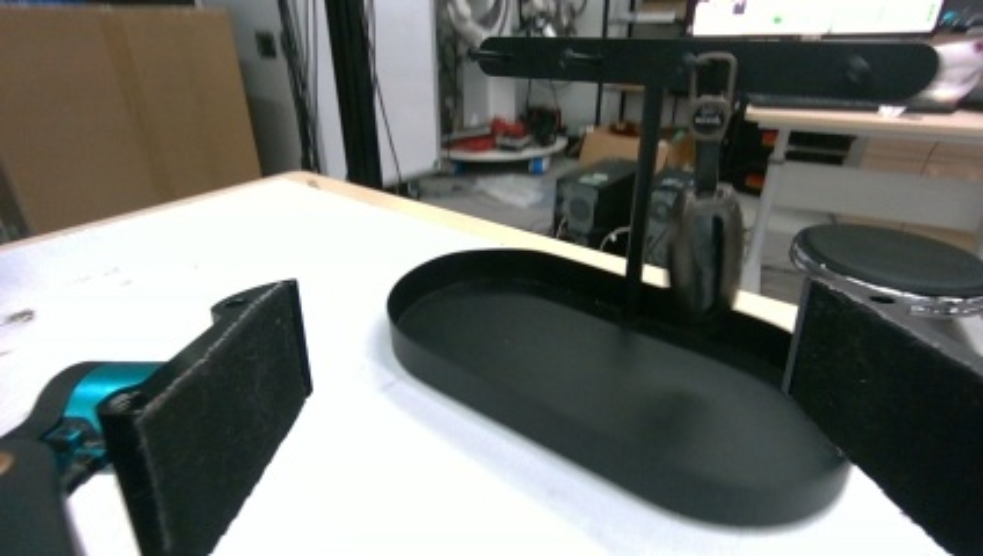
How far back from the lens is the tray? Give it in millimetres.
350 mm
What does the tray measure lengthwise? Give it in millimetres.
288 mm
